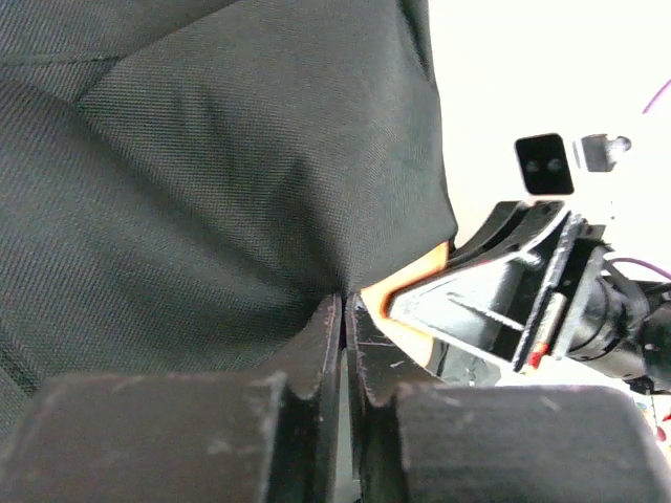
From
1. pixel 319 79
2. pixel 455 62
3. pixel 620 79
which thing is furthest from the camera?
pixel 620 79

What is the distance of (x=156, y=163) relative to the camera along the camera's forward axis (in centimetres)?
13.2

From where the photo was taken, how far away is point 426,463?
0.099ft

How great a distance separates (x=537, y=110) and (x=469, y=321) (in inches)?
16.78

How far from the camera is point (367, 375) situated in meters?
0.08

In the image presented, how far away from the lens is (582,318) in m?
0.24

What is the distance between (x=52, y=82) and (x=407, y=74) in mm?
126

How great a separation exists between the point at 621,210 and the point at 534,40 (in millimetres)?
343

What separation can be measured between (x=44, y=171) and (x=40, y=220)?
0.01 meters

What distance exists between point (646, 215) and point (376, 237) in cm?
70.6

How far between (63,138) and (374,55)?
11.1 centimetres

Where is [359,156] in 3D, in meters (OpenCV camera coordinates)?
(0.007, -0.035, 0.151)

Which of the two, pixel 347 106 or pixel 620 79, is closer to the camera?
pixel 347 106

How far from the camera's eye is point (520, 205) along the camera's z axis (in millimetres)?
260

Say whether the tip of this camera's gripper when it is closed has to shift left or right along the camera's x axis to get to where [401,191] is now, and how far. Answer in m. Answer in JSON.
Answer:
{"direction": "right", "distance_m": 0.023}

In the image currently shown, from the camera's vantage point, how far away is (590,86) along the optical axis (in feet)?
1.97

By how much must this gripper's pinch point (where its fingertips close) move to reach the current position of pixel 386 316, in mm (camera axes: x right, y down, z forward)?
(23, 15, 67)

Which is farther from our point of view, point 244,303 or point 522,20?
point 522,20

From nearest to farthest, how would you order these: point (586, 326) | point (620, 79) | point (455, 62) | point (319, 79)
point (319, 79) → point (586, 326) → point (455, 62) → point (620, 79)

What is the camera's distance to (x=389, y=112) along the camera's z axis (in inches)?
6.35

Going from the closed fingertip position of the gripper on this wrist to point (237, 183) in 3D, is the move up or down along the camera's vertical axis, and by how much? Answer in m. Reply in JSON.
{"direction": "up", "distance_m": 0.043}

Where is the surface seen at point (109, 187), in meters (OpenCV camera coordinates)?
(-0.071, -0.020, 0.124)

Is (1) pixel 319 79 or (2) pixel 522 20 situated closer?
(1) pixel 319 79

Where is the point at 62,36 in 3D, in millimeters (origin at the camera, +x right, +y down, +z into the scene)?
(-80, -62, 116)

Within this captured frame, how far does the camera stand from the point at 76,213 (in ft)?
0.39

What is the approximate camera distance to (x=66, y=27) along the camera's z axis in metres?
0.12

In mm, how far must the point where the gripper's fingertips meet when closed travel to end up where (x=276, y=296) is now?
25
